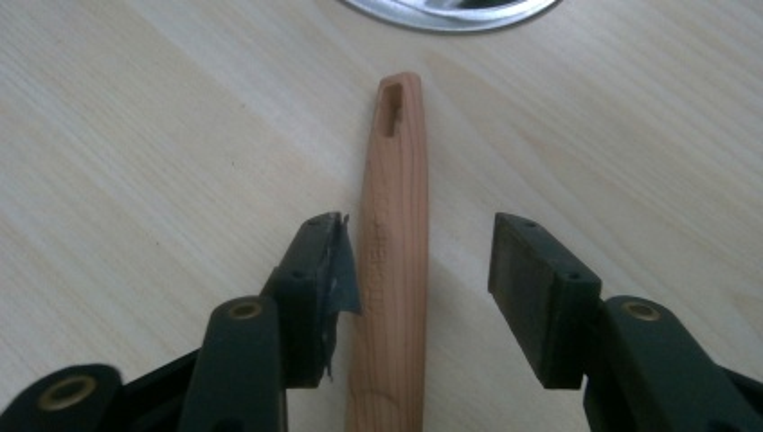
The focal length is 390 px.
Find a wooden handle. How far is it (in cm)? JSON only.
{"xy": [385, 400], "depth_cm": 10.2}
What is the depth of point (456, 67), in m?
0.16
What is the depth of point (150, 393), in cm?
5.9
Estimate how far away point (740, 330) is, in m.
0.14
